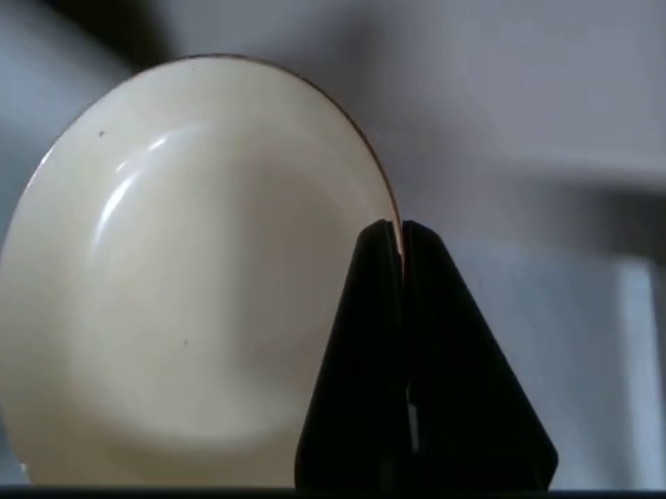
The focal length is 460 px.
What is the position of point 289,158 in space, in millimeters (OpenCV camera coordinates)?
(-15, -32, 163)

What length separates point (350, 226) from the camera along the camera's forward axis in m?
0.15

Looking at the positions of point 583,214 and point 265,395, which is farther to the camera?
point 583,214

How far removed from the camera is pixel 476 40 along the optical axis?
0.891 feet

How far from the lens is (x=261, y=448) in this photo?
0.16 m

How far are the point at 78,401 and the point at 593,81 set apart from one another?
29.3cm

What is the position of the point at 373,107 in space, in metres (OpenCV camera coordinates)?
(0.026, -0.090, 0.286)

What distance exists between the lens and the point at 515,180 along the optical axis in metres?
0.51

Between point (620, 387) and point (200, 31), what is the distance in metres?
0.61

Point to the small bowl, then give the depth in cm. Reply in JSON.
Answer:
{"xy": [186, 264], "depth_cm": 17.6}

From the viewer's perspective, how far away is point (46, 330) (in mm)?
169

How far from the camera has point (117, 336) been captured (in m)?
0.17

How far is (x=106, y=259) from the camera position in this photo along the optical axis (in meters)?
0.18

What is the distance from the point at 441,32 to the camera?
0.28 m

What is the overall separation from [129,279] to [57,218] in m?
0.03

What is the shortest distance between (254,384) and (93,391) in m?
0.06

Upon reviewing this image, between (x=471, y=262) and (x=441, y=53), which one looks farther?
(x=471, y=262)

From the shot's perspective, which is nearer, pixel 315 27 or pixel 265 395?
pixel 265 395
